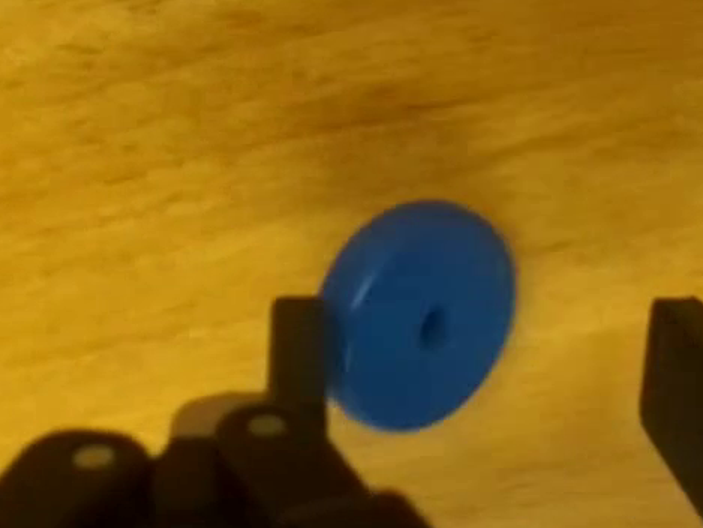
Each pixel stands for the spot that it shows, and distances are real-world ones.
the point at <445, 78> to the point at <317, 30> dist ... 23 mm
the point at <369, 362> to the point at <457, 212> dist ... 30 mm
the point at <65, 326> to the point at <399, 521> dist ... 119 mm
the point at <369, 362> z distance from camera ... 177 mm
the point at <317, 30> depth (from camera) ... 187 mm
the point at <445, 78> distance from lens ... 187 mm
measured depth of the point at <532, 50> ... 185 mm
